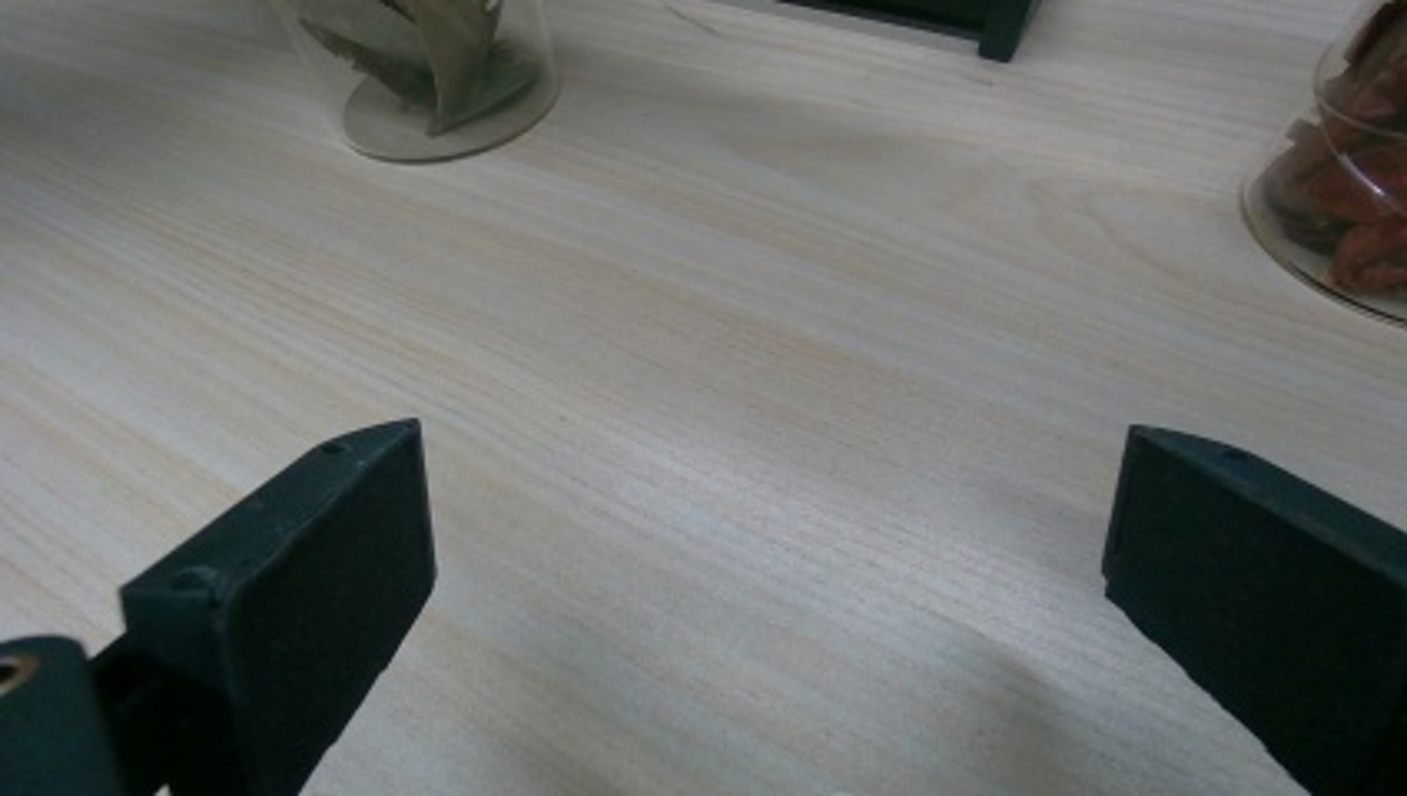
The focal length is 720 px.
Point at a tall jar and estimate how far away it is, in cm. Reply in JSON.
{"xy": [433, 71], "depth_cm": 18.2}
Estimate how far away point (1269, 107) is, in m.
0.190
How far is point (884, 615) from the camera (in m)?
0.113
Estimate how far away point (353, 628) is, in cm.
6.7
